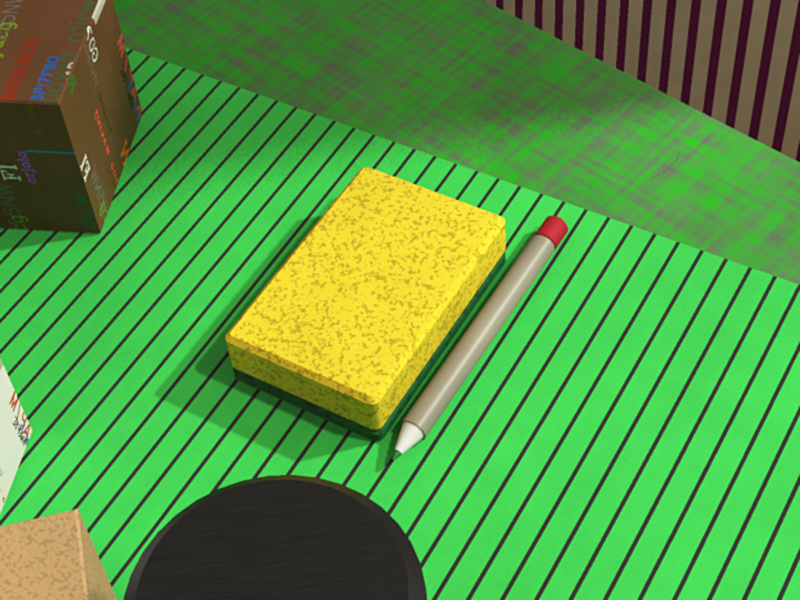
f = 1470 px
**Let me know whether the sponge at pixel (368, 302) exceeds 44 mm in width. Answer yes or no.**
yes

**I need the length of the sponge at pixel (368, 302). Answer in mm. A rough figure will do.**
98 mm

**The pen at pixel (479, 335) and the sponge at pixel (368, 302): distance? Answer in mm. A rough figure will do.**
42 mm

